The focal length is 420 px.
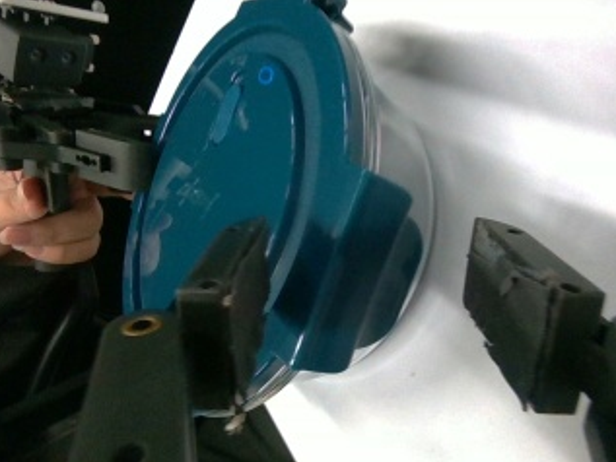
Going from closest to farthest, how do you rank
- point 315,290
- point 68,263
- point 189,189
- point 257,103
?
point 315,290
point 257,103
point 189,189
point 68,263

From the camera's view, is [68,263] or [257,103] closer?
[257,103]

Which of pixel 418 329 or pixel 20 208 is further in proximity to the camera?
pixel 20 208

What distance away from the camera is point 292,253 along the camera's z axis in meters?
0.099

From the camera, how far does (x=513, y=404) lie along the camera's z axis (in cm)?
12.2

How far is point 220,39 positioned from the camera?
0.553 ft

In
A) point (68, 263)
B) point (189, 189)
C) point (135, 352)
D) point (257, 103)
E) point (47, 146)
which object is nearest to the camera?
point (135, 352)

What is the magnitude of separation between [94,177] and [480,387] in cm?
18.8

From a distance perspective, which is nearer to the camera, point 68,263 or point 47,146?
point 47,146

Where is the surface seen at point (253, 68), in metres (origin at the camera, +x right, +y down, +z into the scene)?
(-0.018, -0.055, 0.143)

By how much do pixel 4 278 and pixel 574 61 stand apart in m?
0.358

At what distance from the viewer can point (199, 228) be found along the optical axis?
153 millimetres

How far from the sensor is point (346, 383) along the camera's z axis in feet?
0.565

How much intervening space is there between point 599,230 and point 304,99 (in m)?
0.091

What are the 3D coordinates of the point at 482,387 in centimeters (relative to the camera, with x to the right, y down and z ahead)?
(5.5, 4.9, 13.0)

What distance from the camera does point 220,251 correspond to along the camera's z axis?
77 mm

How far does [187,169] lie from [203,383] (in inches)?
4.73

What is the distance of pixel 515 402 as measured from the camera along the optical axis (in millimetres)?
122

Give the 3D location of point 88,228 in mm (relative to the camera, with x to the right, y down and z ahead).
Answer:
(-132, -2, 260)

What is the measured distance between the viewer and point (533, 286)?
0.229 feet

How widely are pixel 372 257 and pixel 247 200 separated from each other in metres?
0.048

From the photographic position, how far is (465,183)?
150 mm

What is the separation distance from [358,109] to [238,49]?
0.078 m
